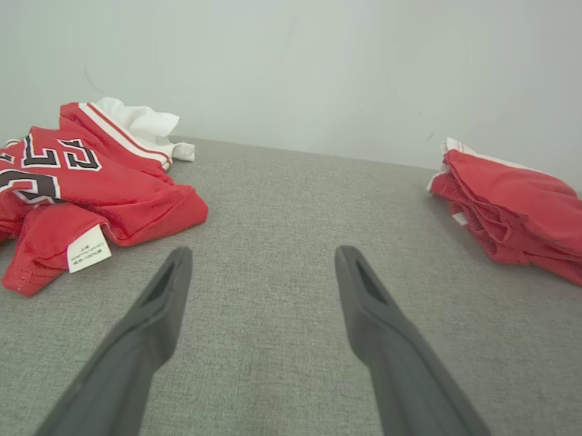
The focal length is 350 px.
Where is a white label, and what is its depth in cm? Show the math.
Pixel: (89, 249)
Endpoints: (67, 256), (105, 240)
Apparent size = sqrt((105 - 67)^2 + (256 - 240)^2) = 41 px
Physical size ≈ 2.6 cm
Distance from the camera = focal length * physical size / apparent size = 350 * 2.6 / 41 = 22.2 cm
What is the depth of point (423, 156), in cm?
62.7
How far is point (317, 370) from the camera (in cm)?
20.3
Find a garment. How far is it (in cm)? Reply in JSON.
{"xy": [73, 179], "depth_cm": 25.4}
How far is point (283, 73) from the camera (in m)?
0.559
